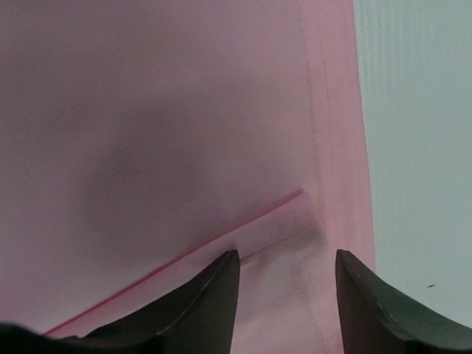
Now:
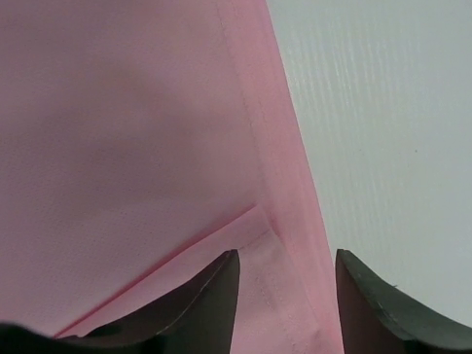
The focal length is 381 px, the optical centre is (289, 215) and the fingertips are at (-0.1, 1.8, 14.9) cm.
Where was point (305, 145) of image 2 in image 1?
[365, 129]
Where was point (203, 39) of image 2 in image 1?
out of view
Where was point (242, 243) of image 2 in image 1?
[284, 232]
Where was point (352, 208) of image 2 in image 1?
[404, 203]
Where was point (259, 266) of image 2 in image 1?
[298, 257]
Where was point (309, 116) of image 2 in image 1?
[375, 96]
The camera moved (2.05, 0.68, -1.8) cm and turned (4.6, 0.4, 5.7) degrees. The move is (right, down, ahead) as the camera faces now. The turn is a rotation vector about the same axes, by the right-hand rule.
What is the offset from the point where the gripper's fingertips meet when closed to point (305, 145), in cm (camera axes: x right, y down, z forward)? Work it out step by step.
In image 1: (365, 129)
Lens distortion: small
Corrected for the turn = (365, 129) rotated by (-4.6, -0.4, -5.7) degrees = (354, 154)
Parallax in x = 354 - 305 = 49 px
Pixels from centre = 354 - 289 = 65 px
Depth = (focal length × move right - pixels from centre × move ahead) / parallax = (381 × 2.05 - 65 × (-1.8)) / 49 = (781.05 - (-117)) / 49 = 898.05 / 49 = 18.3 cm
Right of the camera = (x - centre x) × depth / focal length = (305 - 289) × 18.3 / 381 = 0.8 cm
Down from the camera = (y - centre y) × depth / focal length = (145 - 215) × 18.3 / 381 = -3.4 cm
From the fingertips = (right, down, depth) - fingertips = (0.8, -3.4, 18.3) - (-0.1, 1.8, 14.9) = (0.9, -5.2, 3.4) cm
Would closing now pinch that exact spot? no
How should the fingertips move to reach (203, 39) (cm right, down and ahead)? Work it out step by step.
In image 1: out of view, so can't triangulate
Depth ≈ 14.8 cm
Right of the camera = (x - centre x) × depth / focal length = (203 - 289) × 14.8 / 381 = -3.3 cm
Down from the camera = (y - centre y) × depth / focal length = (39 - 215) × 14.8 / 381 = -6.8 cm
From the fingertips = (right, down, depth) - fingertips = (-3.3, -6.8, 14.8) - (-0.1, 1.8, 14.9) = (-3.2, -8.6, -0.1) cm
Would closing now pinch that exact spot? no
